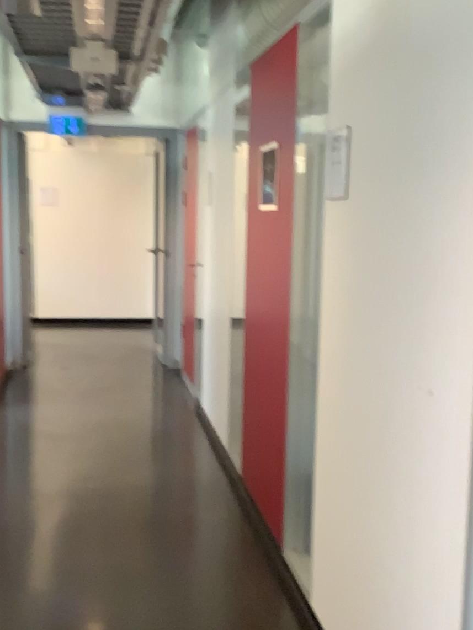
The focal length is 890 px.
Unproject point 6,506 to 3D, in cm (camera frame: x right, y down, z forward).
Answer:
(-111, 92, 424)

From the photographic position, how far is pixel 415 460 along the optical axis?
2.06m

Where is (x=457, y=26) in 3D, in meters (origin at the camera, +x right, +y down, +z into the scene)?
(0.46, -0.59, 1.85)

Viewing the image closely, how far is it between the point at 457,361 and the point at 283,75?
2.21 m

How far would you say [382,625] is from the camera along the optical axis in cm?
229

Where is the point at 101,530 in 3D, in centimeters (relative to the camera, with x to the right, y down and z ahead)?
(-61, 97, 396)

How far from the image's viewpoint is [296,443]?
325 cm

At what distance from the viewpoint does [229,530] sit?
4.00 m

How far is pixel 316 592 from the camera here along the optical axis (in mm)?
3009

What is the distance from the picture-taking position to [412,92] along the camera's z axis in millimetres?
2132

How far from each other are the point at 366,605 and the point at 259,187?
2.20 meters

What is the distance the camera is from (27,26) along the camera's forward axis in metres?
4.31

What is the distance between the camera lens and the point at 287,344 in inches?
137

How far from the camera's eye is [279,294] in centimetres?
372
